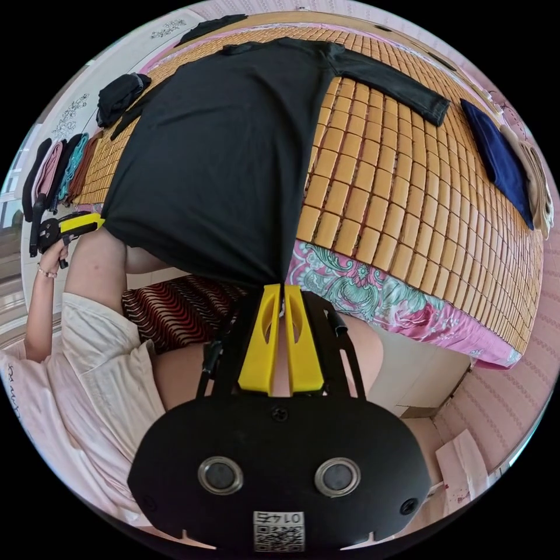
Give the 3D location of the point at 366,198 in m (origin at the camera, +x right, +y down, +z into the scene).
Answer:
(0.118, -0.119, 0.186)

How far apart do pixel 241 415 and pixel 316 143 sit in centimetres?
29.4

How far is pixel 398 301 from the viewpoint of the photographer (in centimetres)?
20.8

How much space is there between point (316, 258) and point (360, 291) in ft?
0.267

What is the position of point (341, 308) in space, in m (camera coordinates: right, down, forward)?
(0.098, 0.038, 0.247)

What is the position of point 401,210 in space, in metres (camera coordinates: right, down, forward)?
(0.172, -0.106, 0.179)

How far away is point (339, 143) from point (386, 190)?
0.097m

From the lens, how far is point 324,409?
44 mm

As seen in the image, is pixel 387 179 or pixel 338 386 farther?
pixel 387 179

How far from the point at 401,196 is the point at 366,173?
62 millimetres

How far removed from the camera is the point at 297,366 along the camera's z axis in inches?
2.52

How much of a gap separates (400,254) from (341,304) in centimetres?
11.6

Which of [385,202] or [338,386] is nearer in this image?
[338,386]

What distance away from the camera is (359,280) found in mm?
217

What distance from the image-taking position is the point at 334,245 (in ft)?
0.689

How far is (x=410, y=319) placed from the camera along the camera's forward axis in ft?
0.706

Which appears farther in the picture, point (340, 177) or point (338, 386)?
point (340, 177)

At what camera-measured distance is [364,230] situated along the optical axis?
0.195 m

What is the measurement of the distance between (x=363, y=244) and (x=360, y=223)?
29 millimetres

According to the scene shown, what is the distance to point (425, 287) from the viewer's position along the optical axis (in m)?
0.189

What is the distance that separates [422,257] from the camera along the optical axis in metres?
0.184
